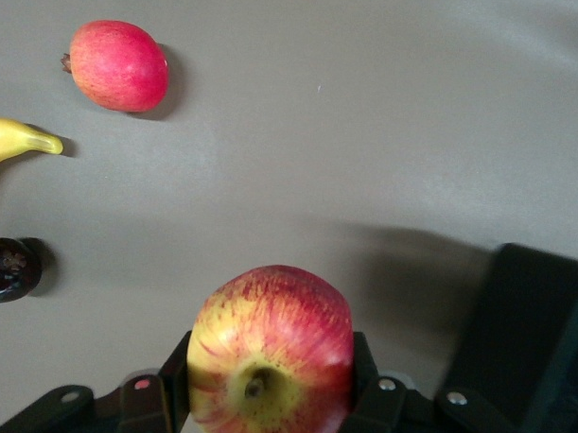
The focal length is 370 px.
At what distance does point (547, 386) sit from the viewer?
9.86 inches

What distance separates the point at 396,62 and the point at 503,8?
0.120 meters

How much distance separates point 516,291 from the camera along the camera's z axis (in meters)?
0.321

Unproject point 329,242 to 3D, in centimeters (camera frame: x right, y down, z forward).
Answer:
(4.2, 2.7, 38.0)

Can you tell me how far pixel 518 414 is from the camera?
10.15 inches

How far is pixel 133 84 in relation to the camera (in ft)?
1.004

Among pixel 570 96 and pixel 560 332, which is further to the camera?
pixel 570 96

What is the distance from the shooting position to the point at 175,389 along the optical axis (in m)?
0.125

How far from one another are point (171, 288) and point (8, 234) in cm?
17.3

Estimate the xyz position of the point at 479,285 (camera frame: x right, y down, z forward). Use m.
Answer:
(0.204, 0.074, 0.386)

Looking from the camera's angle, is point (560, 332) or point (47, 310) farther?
point (47, 310)

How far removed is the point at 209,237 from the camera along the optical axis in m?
0.378

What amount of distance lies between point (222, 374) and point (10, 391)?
40.2 centimetres

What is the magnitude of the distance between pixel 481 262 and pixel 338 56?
0.262m

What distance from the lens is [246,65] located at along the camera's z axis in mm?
364

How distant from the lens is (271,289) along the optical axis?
13.2 centimetres

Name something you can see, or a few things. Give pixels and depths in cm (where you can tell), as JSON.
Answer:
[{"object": "box", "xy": [531, 342]}, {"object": "apple", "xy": [271, 355], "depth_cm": 12.3}]

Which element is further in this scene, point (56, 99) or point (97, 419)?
point (56, 99)
